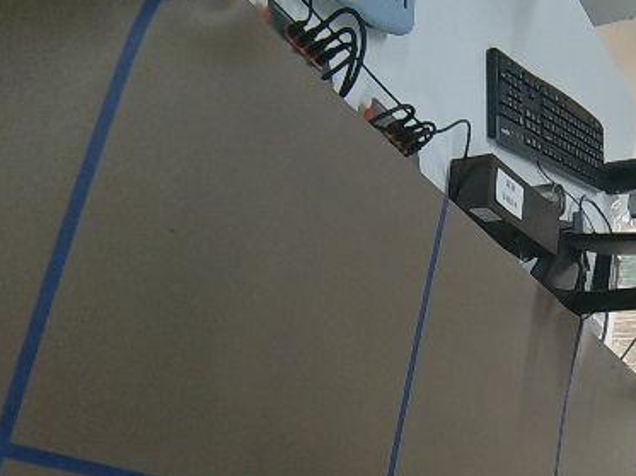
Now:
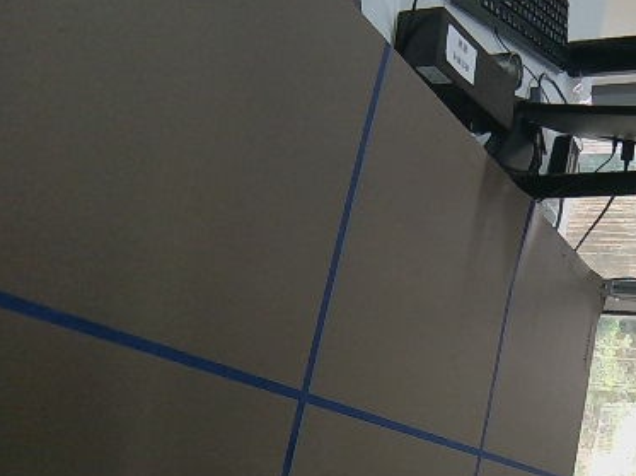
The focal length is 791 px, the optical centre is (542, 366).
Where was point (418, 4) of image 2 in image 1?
[469, 152]
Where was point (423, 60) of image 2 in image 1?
[475, 203]
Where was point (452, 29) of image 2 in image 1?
[501, 172]
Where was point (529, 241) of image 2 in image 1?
[579, 357]
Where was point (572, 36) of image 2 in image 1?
[607, 158]
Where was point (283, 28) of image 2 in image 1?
[356, 199]
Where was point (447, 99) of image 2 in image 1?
[498, 236]
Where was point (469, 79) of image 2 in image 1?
[518, 214]
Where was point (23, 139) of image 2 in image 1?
[139, 330]
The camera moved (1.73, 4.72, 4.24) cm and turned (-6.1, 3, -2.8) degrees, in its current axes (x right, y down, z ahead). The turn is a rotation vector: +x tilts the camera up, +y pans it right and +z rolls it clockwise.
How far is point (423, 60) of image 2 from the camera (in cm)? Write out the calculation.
Same point in image 1: (475, 203)
Lens distortion: small
Corrected for the turn = (475, 203) rotated by (6.1, -3, 2.8) degrees = (441, 107)
Shift in y = 107 − 60 = 47 px
Pixels from centre = 107 − 366 = -259 px
Depth = (focal length × move down − pixels from centre × move ahead) ÷ shift = (791 × 4.72 − (-259) × 4.24) ÷ 47 = (3733.52 − (-1098.16)) ÷ 47 = 4831.68 ÷ 47 = 102.8 cm
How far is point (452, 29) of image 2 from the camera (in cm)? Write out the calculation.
Same point in image 1: (501, 172)
Lens distortion: small
Corrected for the turn = (501, 172) rotated by (6.1, -3, 2.8) degrees = (469, 76)
Shift in y = 76 − 29 = 47 px
Pixels from centre = 76 − 366 = -290 px
Depth = (focal length × move down − pixels from centre × move ahead) ÷ shift = (791 × 4.72 − (-290) × 4.24) ÷ 47 = (3733.52 − (-1229.6)) ÷ 47 = 4963.12 ÷ 47 = 105.6 cm
